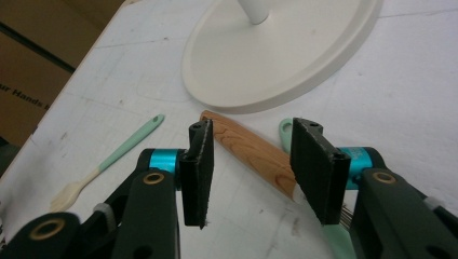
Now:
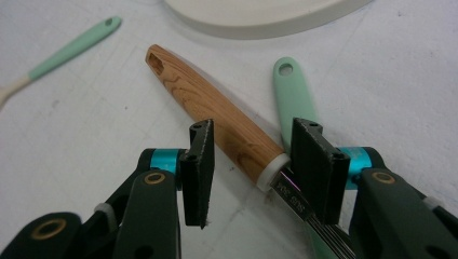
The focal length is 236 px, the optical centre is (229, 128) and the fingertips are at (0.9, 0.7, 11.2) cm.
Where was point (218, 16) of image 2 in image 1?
[234, 100]
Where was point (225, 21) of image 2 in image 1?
[239, 102]
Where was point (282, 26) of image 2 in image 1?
[279, 98]
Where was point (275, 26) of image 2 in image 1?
[274, 98]
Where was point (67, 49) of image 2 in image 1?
[126, 143]
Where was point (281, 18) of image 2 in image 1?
[277, 93]
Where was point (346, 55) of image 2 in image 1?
[329, 108]
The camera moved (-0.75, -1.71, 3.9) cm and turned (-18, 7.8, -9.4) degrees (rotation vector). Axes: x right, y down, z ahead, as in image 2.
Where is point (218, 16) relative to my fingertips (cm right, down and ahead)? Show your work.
In image 1: (234, 100)
Lens distortion: small
With the camera's turn undone = (234, 100) rotated by (18, -7.8, 9.4) degrees = (212, 18)
Shift in x = 212 − 218 = -6 px, too small to triangulate
Depth by eye ≈ 14.5 cm
Right of the camera = (x − centre x) × depth ÷ focal length = (218 − 229) × 14.5 ÷ 236 = -0.7 cm
Down from the camera = (y − centre y) × depth ÷ focal length = (16 − 128) × 14.5 ÷ 236 = -6.9 cm
Offset = (right, down, depth) − fingertips = (-0.7, -6.9, 14.5) − (0.9, 0.7, 11.2) = (-1.6, -7.6, 3.3) cm
Between the fingers? no
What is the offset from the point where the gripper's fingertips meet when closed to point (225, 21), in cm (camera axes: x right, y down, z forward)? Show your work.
In image 1: (239, 102)
Lens distortion: small
With the camera's turn undone = (239, 102) rotated by (18, -7.8, 9.4) degrees = (217, 21)
Shift in x = 217 − 225 = -8 px, too small to triangulate
Depth by eye ≈ 14.2 cm
Right of the camera ≈ -0.2 cm
Down from the camera ≈ -6.6 cm
Offset = (right, down, depth) − fingertips = (-0.2, -6.6, 14.2) − (0.9, 0.7, 11.2) = (-1.1, -7.3, 3.0) cm
Between the fingers? no
